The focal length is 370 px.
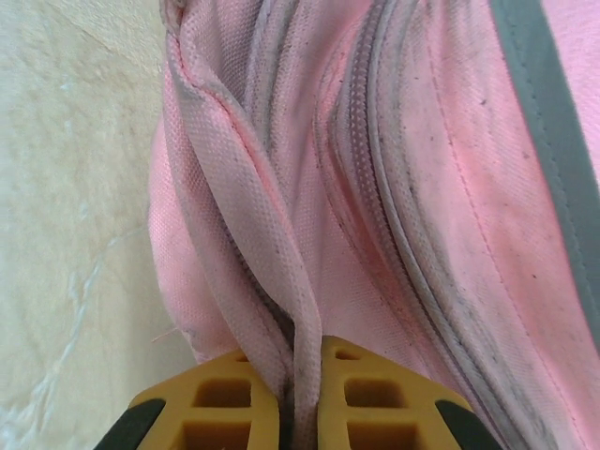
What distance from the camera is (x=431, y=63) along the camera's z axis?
0.130 meters

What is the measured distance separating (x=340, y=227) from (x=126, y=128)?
0.241ft

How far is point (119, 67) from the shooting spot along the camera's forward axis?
10.8cm

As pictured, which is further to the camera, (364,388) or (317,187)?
(317,187)

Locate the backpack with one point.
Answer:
(422, 187)

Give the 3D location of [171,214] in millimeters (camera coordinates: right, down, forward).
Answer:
(-33, -3, 94)

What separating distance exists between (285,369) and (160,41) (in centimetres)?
10.2

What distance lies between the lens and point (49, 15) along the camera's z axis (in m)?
0.099

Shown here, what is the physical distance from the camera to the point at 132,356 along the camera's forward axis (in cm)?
11.8

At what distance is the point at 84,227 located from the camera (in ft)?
0.354

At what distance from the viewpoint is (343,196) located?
0.119 meters

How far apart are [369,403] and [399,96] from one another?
9.4cm

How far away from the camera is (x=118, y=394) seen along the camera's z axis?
0.384 feet

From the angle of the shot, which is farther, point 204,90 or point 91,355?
point 91,355

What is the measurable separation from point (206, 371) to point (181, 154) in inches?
1.78

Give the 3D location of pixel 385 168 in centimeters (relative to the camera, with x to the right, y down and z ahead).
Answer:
(2.6, -1.8, 11.5)

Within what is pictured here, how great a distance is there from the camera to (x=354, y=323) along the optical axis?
120 millimetres

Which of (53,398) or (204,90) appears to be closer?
(204,90)
